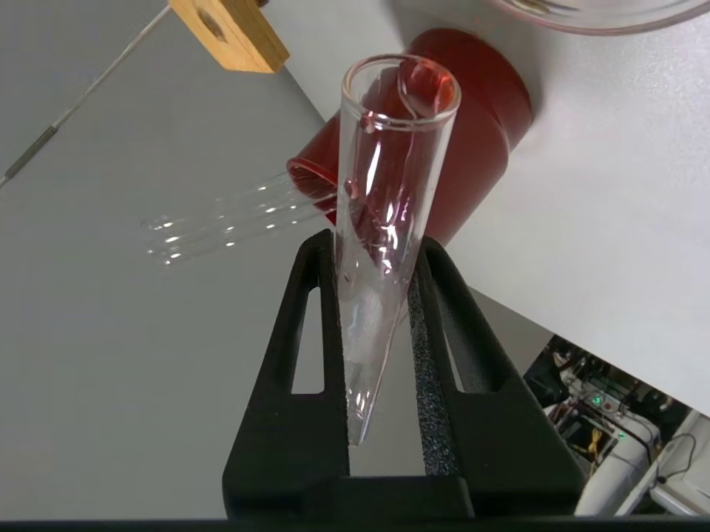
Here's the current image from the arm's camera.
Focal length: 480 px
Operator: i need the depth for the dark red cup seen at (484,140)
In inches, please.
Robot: 8.0 in
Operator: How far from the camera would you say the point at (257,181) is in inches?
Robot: 16.3 in
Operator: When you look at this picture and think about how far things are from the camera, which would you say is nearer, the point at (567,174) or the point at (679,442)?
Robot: the point at (567,174)
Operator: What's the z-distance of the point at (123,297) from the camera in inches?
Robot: 15.0 in
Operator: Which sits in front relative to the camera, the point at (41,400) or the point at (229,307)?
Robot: the point at (41,400)
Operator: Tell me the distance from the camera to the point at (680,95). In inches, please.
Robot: 6.5 in
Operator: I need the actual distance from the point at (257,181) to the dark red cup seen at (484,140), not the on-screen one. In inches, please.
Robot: 10.0 in
